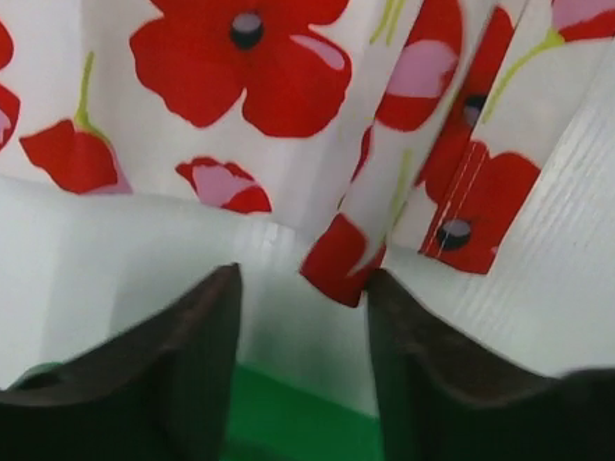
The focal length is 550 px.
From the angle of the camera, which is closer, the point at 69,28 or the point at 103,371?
the point at 103,371

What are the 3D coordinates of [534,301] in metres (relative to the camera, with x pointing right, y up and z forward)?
(0.078, -0.024, 0.184)

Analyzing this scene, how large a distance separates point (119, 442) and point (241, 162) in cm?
11.2

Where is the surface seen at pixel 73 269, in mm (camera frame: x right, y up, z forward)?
(-90, -15, 213)

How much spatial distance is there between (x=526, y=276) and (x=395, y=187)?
59 millimetres

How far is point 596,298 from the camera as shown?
7.07 inches

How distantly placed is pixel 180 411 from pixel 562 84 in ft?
0.439

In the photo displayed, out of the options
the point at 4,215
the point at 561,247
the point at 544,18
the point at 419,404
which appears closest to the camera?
the point at 419,404

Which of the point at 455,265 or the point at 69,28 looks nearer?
the point at 69,28

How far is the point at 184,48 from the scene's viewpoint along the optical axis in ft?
0.502

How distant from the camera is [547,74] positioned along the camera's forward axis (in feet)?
0.495

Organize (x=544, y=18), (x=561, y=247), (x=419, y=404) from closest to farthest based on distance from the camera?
1. (x=419, y=404)
2. (x=544, y=18)
3. (x=561, y=247)

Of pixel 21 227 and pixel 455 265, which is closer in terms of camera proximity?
pixel 455 265

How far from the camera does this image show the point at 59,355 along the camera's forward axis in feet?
0.755

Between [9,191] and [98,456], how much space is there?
0.585ft

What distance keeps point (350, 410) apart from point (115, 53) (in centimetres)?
14.8

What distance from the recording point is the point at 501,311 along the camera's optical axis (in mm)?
187

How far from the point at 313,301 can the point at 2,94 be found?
0.394 feet

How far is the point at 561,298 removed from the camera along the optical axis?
0.182 meters

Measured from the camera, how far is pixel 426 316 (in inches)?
4.03

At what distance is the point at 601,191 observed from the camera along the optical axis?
167 mm

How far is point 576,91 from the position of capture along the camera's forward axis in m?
0.153

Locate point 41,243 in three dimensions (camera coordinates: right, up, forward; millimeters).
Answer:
(-102, -5, 212)
